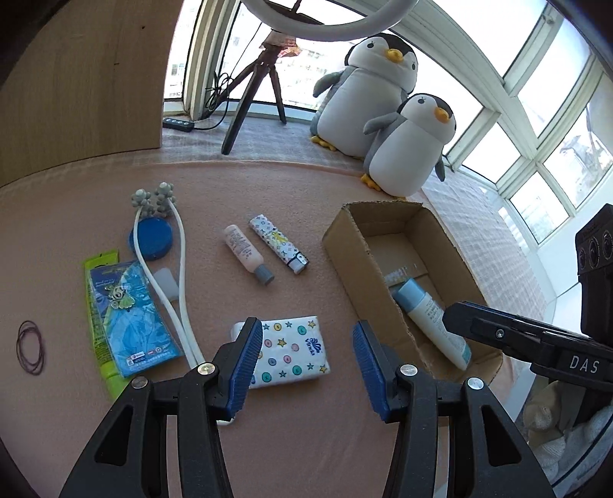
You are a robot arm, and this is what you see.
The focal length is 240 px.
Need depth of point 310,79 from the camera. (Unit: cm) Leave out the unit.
40.7
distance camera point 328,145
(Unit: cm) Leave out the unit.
44.6
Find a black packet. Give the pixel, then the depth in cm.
Not in view.
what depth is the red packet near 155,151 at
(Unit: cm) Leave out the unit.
No red packet in view.
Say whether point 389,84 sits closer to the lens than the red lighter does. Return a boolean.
Red lighter not found.
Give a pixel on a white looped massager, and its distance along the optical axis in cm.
182,260, 19.2 centimetres
